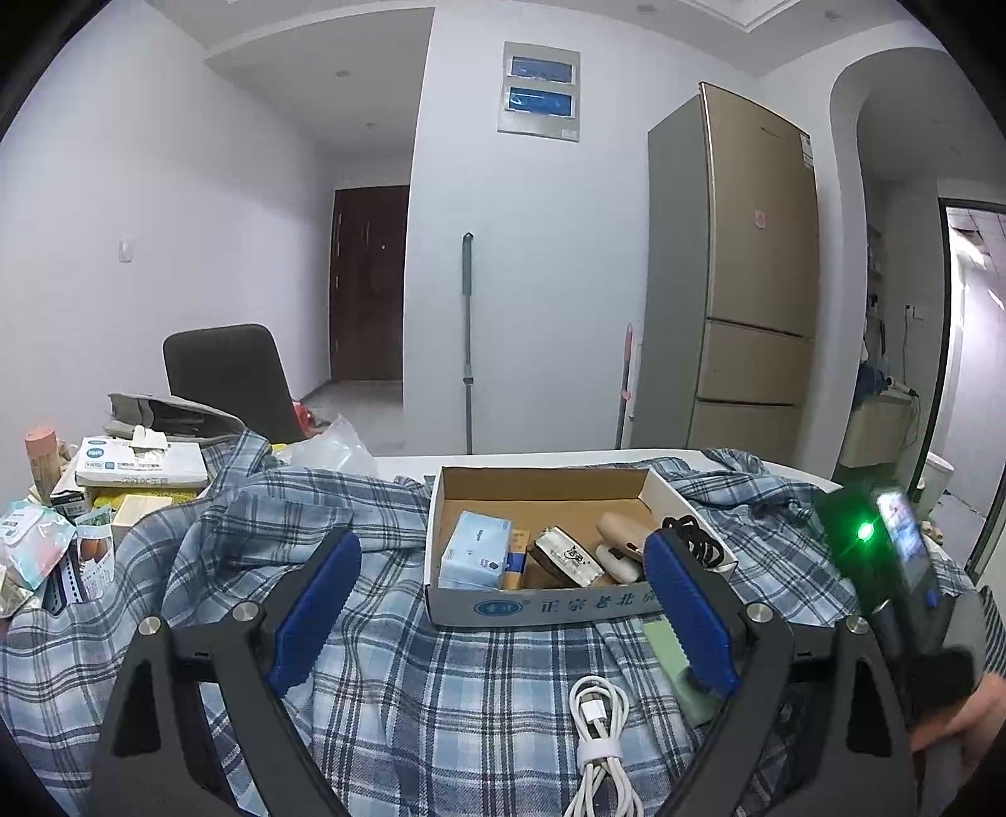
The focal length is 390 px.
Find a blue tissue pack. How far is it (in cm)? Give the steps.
Location: (473, 563)
Edges: (446, 547), (506, 559)
Size in pixels = √((506 - 446)² + (559 - 547)²) = 61 px
Actual size ≈ 4.2 cm
Depth = focal length × actual size / size in pixels = 390 × 4.2 / 61 = 26.9 cm
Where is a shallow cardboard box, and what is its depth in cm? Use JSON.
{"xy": [532, 498], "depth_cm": 41.7}
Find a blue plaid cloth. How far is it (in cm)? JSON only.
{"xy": [417, 719], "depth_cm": 16.7}
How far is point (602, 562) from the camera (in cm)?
30.2
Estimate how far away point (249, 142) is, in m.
1.615
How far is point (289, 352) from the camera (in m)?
2.926
